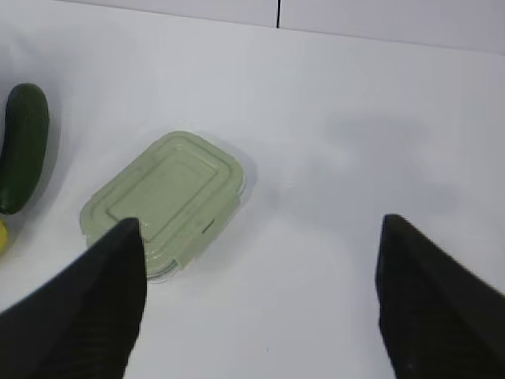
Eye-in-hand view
Along the approach vector, what's the offset from the TCP to the cucumber at x=21, y=147?
(A) 72.9cm
(B) 51.0cm
(C) 24.9cm
(D) 35.6cm
Answer: (D)
Is the lunch box at x=166, y=198 sitting left or right of the fingertips?
(A) right
(B) left
Answer: (B)
Left or right of the claw is the cucumber at x=21, y=147?
(A) right
(B) left
Answer: (B)
Distance of the lunch box at x=166, y=198 from the lens?
(A) 21.2cm
(B) 43.1cm
(C) 10.4cm
Answer: (B)
